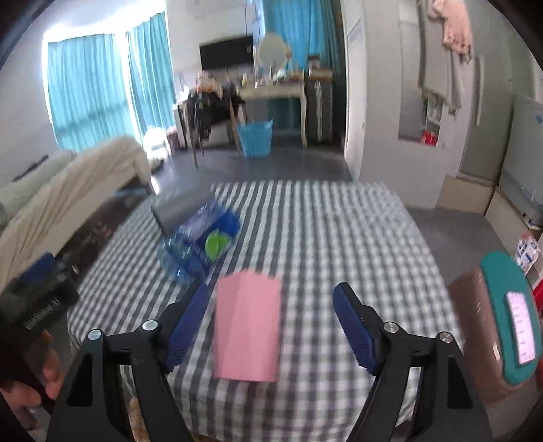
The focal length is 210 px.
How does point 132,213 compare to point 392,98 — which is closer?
point 132,213

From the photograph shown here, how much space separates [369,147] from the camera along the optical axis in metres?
1.03

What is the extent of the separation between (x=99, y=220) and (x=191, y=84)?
2193 millimetres

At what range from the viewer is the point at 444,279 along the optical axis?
73.6cm

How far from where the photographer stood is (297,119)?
236.3 centimetres

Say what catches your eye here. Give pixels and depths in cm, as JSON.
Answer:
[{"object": "checked tablecloth", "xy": [339, 231], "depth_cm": 31.0}, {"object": "pink faceted cup", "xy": [248, 327], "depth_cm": 15.0}]

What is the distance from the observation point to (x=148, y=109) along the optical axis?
105.75 inches

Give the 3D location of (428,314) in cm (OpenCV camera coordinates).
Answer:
(18.8, 11.0, 17.9)

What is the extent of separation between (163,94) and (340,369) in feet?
11.98

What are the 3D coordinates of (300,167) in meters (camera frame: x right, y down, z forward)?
(0.251, -0.460, 1.774)

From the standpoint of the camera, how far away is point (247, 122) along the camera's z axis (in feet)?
8.28

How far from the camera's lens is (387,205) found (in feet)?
1.17

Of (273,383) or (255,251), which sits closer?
(273,383)

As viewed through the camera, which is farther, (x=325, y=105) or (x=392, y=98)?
(x=325, y=105)

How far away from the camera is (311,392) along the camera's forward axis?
140mm

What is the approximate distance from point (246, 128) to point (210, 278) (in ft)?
6.25

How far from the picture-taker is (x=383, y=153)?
3.368ft

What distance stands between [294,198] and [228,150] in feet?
7.00
